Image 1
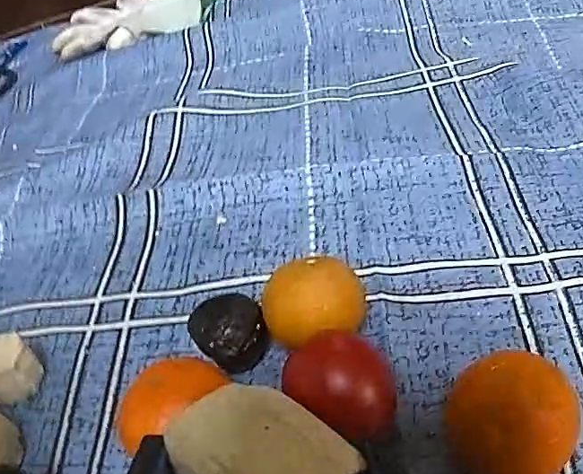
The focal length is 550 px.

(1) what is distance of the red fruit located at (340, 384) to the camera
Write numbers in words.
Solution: twelve centimetres
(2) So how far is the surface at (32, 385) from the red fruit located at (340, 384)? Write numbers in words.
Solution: eleven centimetres
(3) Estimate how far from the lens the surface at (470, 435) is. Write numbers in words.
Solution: eleven centimetres
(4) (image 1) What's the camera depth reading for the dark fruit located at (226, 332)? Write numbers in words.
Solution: fifteen centimetres
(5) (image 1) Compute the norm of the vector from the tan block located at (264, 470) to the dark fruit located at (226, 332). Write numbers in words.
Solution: seven centimetres
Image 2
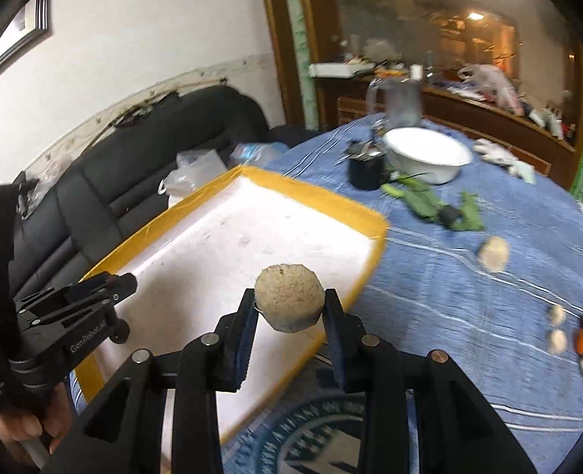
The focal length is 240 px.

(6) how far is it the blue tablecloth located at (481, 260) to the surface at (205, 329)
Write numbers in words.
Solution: twenty-eight centimetres
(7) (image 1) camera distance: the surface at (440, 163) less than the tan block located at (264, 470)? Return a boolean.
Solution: false
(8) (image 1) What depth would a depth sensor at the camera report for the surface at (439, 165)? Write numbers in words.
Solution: twenty-two centimetres
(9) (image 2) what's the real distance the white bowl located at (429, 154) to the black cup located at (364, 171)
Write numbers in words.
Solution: fifteen centimetres
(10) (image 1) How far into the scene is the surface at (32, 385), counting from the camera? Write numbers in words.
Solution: sixteen centimetres
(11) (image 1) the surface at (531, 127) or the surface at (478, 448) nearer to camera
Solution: the surface at (478, 448)
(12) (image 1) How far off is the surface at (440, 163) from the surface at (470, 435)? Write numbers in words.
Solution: thirteen centimetres
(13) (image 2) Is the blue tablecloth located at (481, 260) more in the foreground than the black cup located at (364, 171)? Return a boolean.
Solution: true
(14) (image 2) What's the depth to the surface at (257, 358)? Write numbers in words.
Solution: sixteen centimetres
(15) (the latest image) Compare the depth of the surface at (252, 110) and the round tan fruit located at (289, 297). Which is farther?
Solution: the surface at (252, 110)
